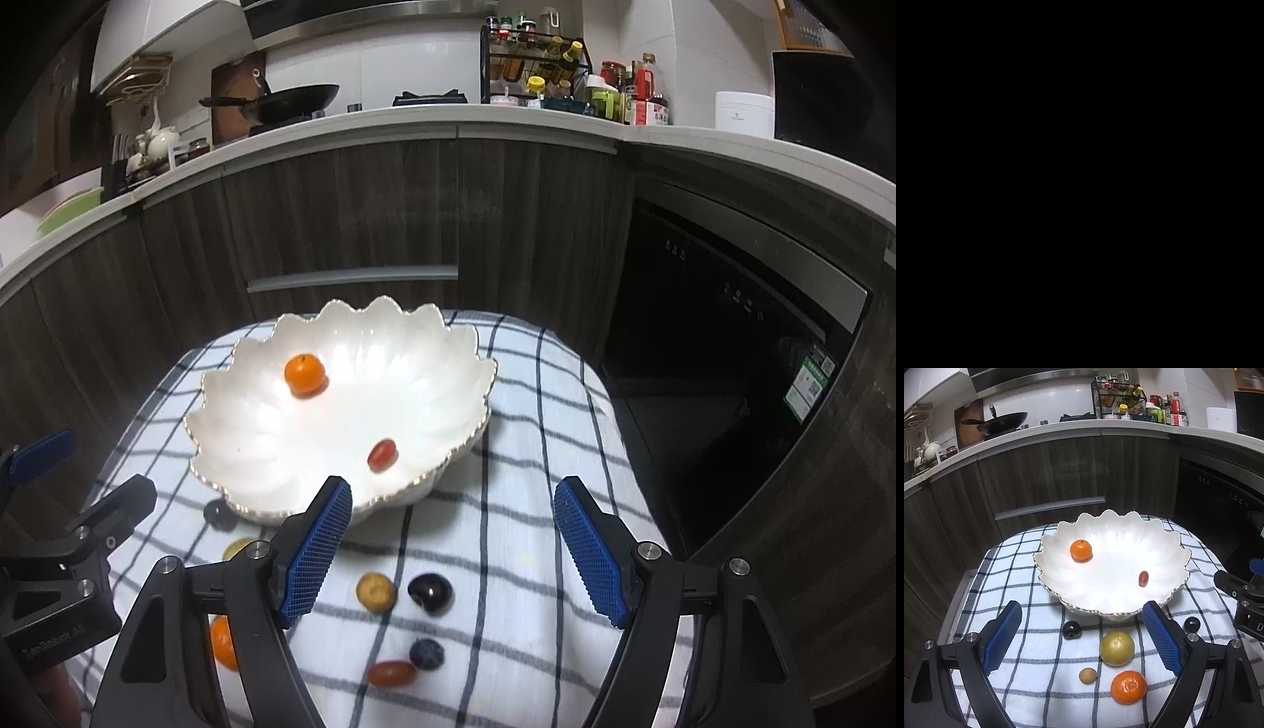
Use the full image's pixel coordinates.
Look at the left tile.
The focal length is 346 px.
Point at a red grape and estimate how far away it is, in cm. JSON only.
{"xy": [383, 454], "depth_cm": 27.5}
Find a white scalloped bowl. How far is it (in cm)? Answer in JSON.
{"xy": [426, 347], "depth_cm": 36.7}
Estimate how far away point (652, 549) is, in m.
0.070
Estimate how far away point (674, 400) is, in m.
0.552
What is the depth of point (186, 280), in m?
0.772
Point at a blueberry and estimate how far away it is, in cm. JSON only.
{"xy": [428, 654], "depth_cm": 15.8}
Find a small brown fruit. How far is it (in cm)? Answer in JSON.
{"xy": [376, 592], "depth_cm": 18.5}
